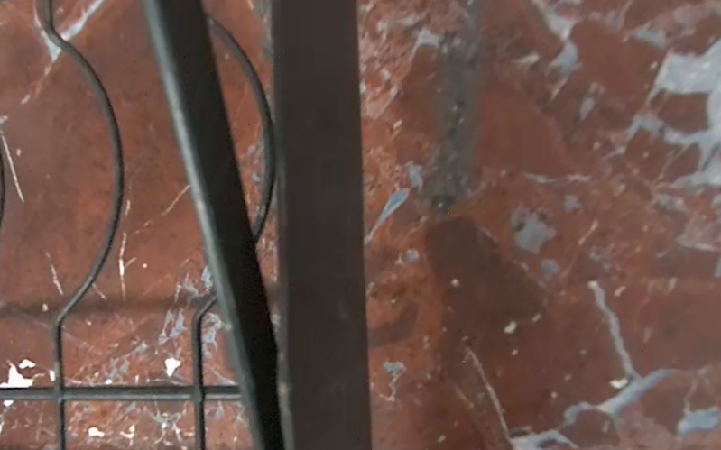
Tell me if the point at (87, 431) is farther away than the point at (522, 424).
Yes.
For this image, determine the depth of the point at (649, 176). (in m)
0.134 m.
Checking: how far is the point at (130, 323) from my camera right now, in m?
0.155 m.
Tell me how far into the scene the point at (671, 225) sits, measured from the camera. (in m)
0.132 m.
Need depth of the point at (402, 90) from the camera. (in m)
0.145 m.
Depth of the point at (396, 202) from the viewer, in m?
0.142 m.
